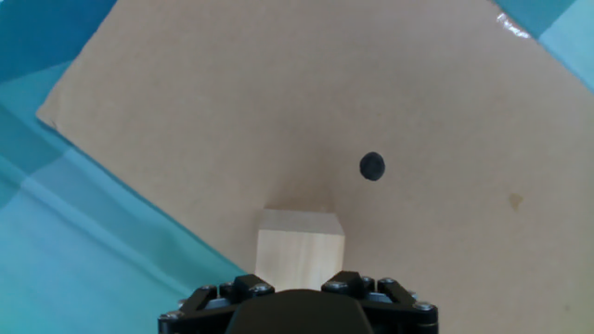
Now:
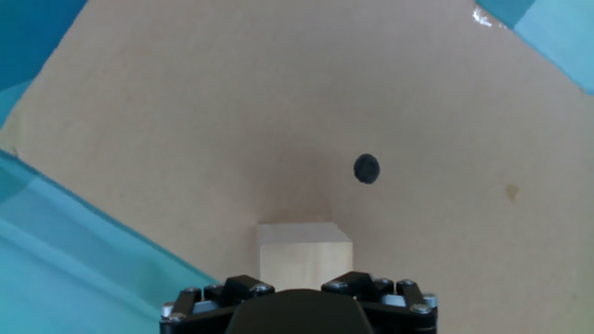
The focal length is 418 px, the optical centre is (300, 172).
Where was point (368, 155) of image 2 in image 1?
[375, 153]
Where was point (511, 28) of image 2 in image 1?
[536, 38]
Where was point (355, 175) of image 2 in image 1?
[361, 172]
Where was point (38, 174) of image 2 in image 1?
[72, 146]
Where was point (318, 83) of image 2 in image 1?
[332, 81]
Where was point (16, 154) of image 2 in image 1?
[55, 127]
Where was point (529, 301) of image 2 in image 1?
[522, 307]
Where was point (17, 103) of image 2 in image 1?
[57, 80]
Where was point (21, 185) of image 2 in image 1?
[58, 153]
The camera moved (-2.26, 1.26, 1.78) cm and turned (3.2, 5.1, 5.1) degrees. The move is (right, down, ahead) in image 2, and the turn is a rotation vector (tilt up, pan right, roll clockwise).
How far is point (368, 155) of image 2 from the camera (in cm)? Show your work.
Match in image 1: (375, 153)
Lens distortion: small
Without the rotation = (375, 153) rotated by (-3.2, -5.1, -5.1) degrees = (336, 172)
Parallax in x = 336 − 368 = -32 px
Pixels from centre = 336 − 300 = 36 px
Depth = (focal length × move right − pixels from centre × move ahead) ÷ parallax = (418 × (-2.26) − 36 × 1.78) ÷ (-32) = (-944.68 − 64.08) ÷ (-32) = -1008.76 ÷ (-32) = 31.5 cm
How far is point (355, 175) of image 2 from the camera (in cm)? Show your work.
Match in image 1: (361, 172)
Lens distortion: small
Without the rotation = (361, 172) rotated by (-3.2, -5.1, -5.1) degrees = (324, 192)
Parallax in x = 324 − 355 = -31 px
Pixels from centre = 324 − 300 = 24 px
Depth = (focal length × move right − pixels from centre × move ahead) ÷ parallax = (418 × (-2.26) − 24 × 1.78) ÷ (-31) = (-944.68 − 42.72) ÷ (-31) = -987.4 ÷ (-31) = 31.9 cm
